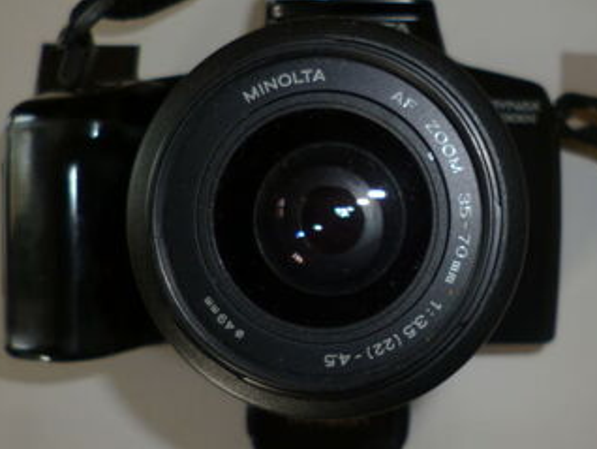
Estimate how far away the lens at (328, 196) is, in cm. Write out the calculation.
Endpoints: (127, 219), (529, 219)
Physical size ≈ 7.5 cm
Size in pixels = 529 - 127 = 402 px
Focal length ≈ 620 px
Depth = focal length × physical size / size in pixels = 620 × 7.5 / 402 = 11.6 cm
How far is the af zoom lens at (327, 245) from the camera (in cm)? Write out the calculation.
Endpoints: (127, 220), (527, 220)
Physical size ≈ 7.5 cm
Size in pixels = 527 - 127 = 400 px
Depth = focal length × physical size / size in pixels = 620 × 7.5 / 400 = 11.6 cm
